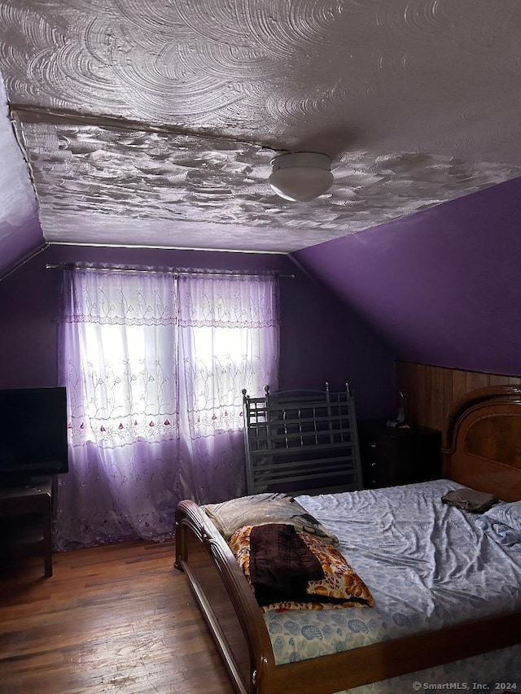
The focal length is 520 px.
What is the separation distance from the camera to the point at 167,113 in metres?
1.46

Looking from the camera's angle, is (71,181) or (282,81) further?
(71,181)

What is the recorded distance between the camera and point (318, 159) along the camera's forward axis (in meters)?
1.82

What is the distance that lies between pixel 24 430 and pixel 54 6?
340cm

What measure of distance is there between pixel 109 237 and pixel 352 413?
103 inches

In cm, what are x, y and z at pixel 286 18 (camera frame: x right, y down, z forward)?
(5, -63, 98)

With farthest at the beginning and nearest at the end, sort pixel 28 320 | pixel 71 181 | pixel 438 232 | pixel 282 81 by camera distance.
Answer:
pixel 28 320 → pixel 438 232 → pixel 71 181 → pixel 282 81

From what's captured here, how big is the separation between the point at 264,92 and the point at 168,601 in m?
3.12

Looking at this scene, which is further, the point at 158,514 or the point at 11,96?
the point at 158,514

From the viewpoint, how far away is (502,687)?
237cm

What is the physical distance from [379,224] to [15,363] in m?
2.89

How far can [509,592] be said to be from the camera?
8.30 ft

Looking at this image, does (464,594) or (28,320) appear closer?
(464,594)

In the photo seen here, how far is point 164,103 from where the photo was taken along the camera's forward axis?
139 cm

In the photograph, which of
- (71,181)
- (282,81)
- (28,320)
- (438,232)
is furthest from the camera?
(28,320)

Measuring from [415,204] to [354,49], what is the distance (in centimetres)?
168

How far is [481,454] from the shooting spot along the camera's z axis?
158 inches

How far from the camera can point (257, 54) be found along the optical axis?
1.12 metres

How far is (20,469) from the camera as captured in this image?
378 cm

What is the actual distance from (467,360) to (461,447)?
29.1 inches

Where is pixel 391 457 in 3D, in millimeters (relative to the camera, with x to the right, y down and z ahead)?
(1127, 949, 4426)

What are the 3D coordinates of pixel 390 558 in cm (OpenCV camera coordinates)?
(72, 117, 285)

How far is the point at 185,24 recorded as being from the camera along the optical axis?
100cm
